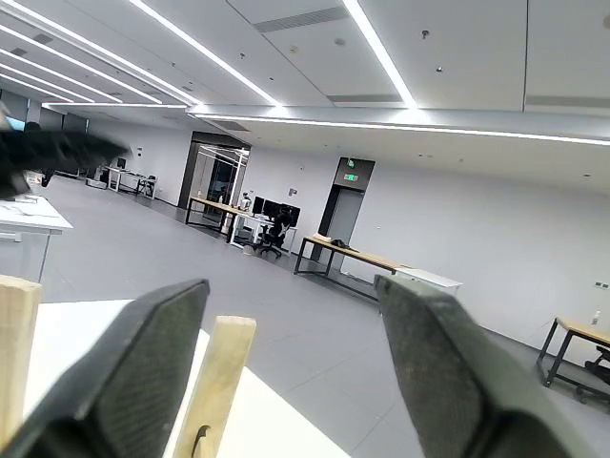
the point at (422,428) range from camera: 2.8 inches.
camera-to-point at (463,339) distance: 2.4 inches.
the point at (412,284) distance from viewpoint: 3.2 inches.
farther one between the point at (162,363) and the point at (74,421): The point at (162,363).
